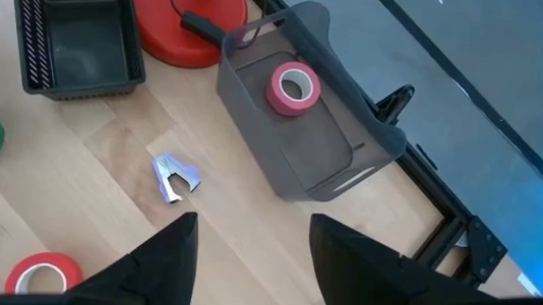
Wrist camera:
If the arm must grab whichever item is horizontally nearer the right edge of the image, which does it take, the purple staple remover or the pink tape roll?
the pink tape roll
If the image were cropped to keep only x < width / 2, would the basket near [81, 62] be cut out?
no
If the purple staple remover got shoved away from the pink tape roll, would it move to the right from the camera's view?
no
